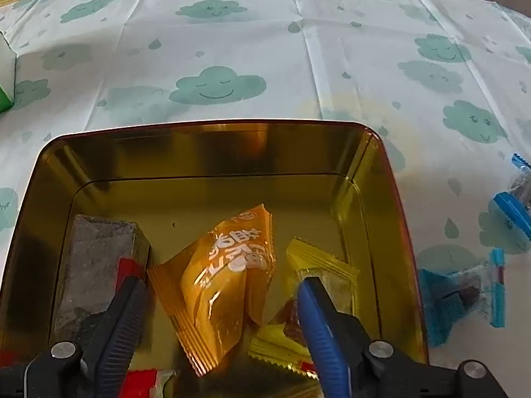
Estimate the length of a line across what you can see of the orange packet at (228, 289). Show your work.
Physical size ~ 5.3 cm
Edge pixels: (170, 320), (275, 265)
Size in the image = sqrt((275 - 170)**2 + (320 - 265)**2) = 119 px
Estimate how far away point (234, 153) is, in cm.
17.9
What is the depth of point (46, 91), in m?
0.26
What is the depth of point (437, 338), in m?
0.14
